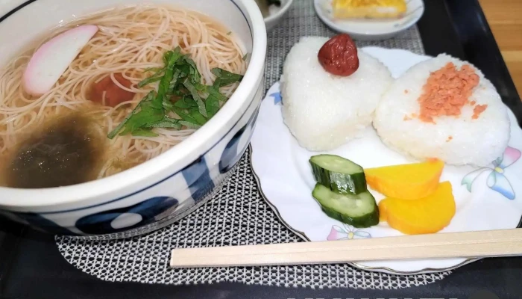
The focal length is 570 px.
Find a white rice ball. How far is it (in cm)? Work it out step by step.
Location: (445, 128)
Endpoints: (379, 105), (508, 135)
Apparent size = sqrt((508 - 379)^2 + (135 - 105)^2) = 132 px
Actual size ≈ 7.7 cm
Depth = focal length * actual size / apparent size = 570 * 7.7 / 132 = 33.2 cm
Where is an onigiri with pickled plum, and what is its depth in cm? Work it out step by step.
Location: (329, 96)
Endpoints: (282, 99), (387, 87)
Apparent size = sqrt((387 - 282)^2 + (99 - 87)^2) = 106 px
Actual size ≈ 6.3 cm
Depth = focal length * actual size / apparent size = 570 * 6.3 / 106 = 33.9 cm
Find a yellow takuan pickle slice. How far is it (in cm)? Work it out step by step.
Location: (406, 179)
Endpoints: (366, 182), (440, 176)
Apparent size = sqrt((440 - 366)^2 + (182 - 176)^2) = 74 px
Actual size ≈ 4.1 cm
Depth = focal length * actual size / apparent size = 570 * 4.1 / 74 = 31.6 cm
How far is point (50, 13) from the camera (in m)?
0.32
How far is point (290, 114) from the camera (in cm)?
33.9
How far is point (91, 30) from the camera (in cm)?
32.1
